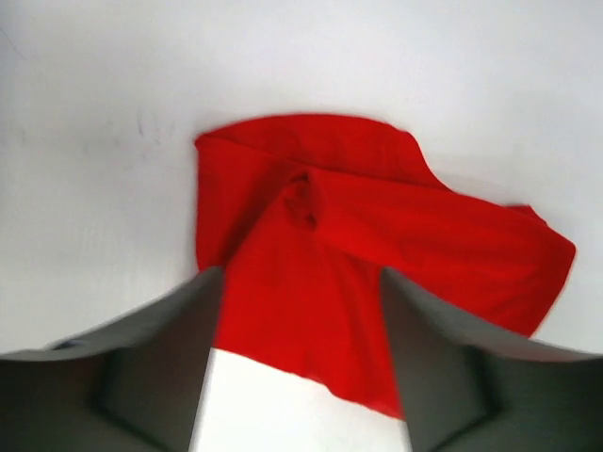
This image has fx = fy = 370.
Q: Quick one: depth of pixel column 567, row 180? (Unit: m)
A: 0.365
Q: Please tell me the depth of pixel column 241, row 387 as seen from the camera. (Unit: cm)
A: 29.5
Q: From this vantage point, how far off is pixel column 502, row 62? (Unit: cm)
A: 32.8
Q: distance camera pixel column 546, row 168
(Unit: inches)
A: 14.0
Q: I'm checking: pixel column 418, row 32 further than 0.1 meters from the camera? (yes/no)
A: Yes
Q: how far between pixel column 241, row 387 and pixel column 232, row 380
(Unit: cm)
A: 1.0
